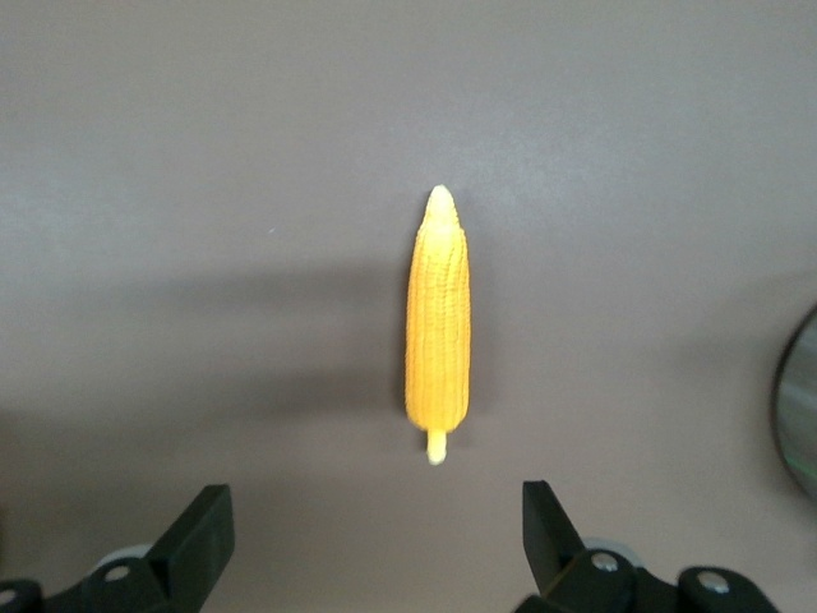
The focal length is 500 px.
**Question:** Do you know how wide the cob is? A rough figure will do.
**Answer:** 45 millimeters

**Question:** Give the depth of the cob relative to the camera. A rough figure will do.
**Answer:** 350 millimeters

**Question:** Estimate the actual length of the cob. A rough figure will do.
**Answer:** 216 millimeters

